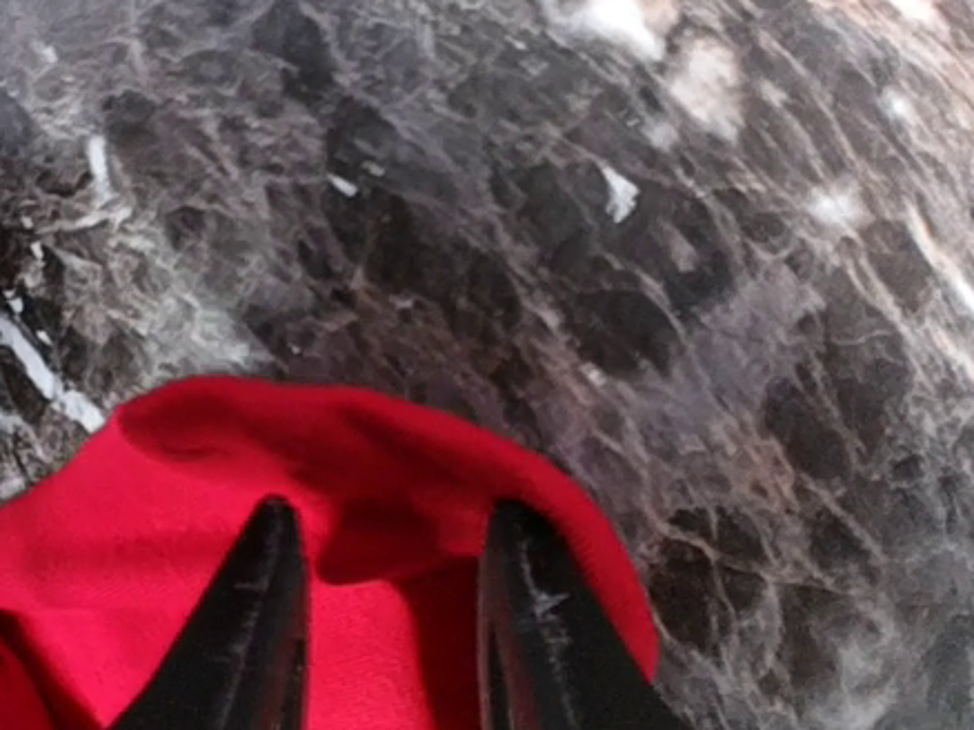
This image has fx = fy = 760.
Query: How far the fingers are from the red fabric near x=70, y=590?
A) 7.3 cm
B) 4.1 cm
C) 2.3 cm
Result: A)
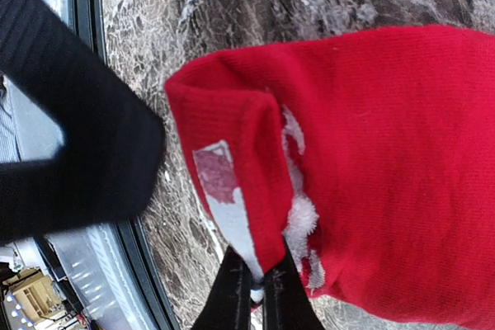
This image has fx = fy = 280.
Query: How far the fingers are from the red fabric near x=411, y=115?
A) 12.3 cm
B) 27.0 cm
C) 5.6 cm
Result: C)
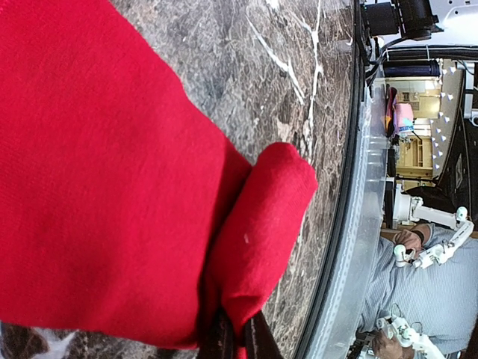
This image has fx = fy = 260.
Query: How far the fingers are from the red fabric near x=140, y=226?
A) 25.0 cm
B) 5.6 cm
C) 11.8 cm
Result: B)
